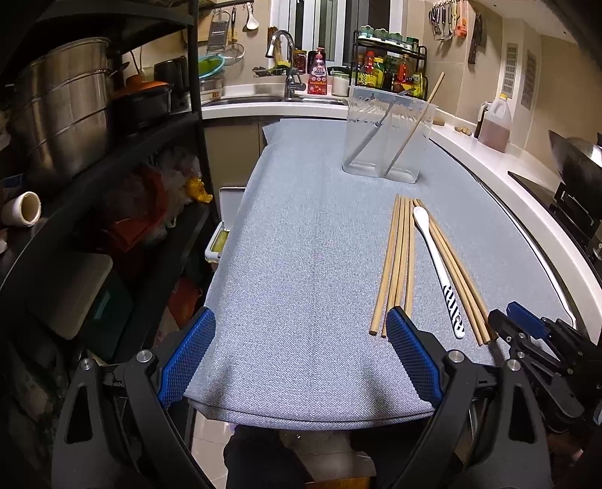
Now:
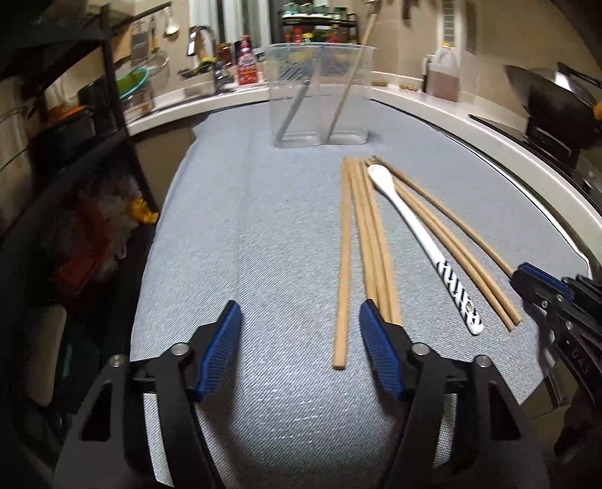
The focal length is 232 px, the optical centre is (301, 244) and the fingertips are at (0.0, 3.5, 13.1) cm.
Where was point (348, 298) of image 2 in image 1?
[383, 294]
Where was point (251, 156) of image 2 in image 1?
[323, 174]
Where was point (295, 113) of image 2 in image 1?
[365, 146]
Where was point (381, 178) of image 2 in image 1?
[421, 218]
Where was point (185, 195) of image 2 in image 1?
[269, 195]
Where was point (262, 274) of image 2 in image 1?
[330, 266]
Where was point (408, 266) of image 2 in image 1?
[424, 284]
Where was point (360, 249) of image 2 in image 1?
[396, 266]
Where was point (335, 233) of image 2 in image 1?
[381, 251]
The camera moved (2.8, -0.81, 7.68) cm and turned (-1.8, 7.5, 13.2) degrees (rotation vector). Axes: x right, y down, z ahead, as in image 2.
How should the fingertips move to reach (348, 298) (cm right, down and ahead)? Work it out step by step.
In image 1: (383, 294)
Lens distortion: small
Corrected for the turn = (383, 294) rotated by (1.8, -7.5, -13.2) degrees = (358, 269)
Shift in y = 269 − 298 = -29 px
Pixels from centre = 269 − 244 = 25 px
Depth = (focal length × move down − pixels from centre × move ahead) / shift = (232 × (-0.81) − 25 × 7.68) / (-29) = (-187.92 − 192) / (-29) = -379.92 / (-29) = 13.1 cm
Right of the camera ≈ 2.8 cm
Down from the camera ≈ 3.1 cm
Offset = (right, down, depth) − fingertips = (2.8, 3.1, 13.1) − (0.0, 3.5, 13.1) = (2.8, -0.4, 0.0) cm
Between the fingers? maybe
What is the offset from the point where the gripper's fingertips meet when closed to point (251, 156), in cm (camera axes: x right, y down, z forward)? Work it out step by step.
In image 1: (323, 174)
Lens distortion: too large to triangulate
Depth by eye ≈ 29.5 cm
Right of the camera ≈ -6.8 cm
Down from the camera ≈ -12.0 cm
Offset = (right, down, depth) − fingertips = (-6.8, -12.0, 29.5) − (0.0, 3.5, 13.1) = (-6.8, -15.5, 16.4) cm
Between the fingers? no
